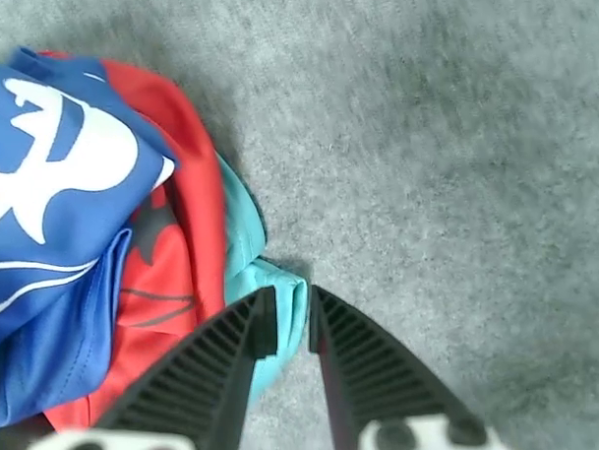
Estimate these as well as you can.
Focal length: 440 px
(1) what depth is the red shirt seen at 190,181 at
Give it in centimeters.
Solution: It's roughly 22.4cm from the lens.
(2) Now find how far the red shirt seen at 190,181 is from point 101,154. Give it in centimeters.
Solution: The distance is about 5.5cm.
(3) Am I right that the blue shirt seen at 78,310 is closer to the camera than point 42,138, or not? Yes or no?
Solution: no
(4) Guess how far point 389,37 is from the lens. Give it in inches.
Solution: I'd say 9.5in.
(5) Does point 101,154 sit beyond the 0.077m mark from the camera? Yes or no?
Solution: yes
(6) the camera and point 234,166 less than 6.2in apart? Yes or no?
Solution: no
